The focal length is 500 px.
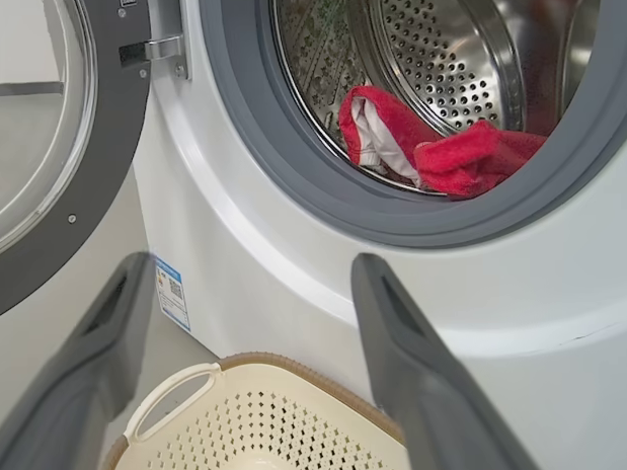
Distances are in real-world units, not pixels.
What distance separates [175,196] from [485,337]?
14.00 inches

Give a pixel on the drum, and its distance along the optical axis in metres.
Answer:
[451, 45], 0.701 metres

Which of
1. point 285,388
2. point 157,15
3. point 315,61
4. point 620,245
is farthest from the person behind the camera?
point 315,61

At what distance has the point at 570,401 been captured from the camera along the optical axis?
0.35m

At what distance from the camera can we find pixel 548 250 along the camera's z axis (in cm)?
33.8

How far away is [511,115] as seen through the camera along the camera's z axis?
68.4cm

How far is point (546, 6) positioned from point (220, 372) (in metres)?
0.56

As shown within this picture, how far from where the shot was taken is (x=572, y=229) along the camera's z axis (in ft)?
1.06

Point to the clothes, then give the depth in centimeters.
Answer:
(451, 153), 41.8 centimeters

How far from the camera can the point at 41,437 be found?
0.202ft

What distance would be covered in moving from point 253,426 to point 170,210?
0.890 feet

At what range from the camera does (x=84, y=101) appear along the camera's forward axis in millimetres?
413

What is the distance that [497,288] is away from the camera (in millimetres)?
371

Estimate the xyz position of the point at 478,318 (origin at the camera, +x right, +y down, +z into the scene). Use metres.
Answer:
(0.120, 0.062, 0.391)

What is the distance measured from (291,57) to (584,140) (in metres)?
0.32

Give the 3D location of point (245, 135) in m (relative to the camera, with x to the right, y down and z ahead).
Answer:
(-0.066, -0.095, 0.469)

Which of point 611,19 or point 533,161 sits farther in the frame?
point 533,161

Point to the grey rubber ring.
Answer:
(238, 76)

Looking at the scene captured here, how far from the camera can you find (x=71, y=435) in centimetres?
6.5
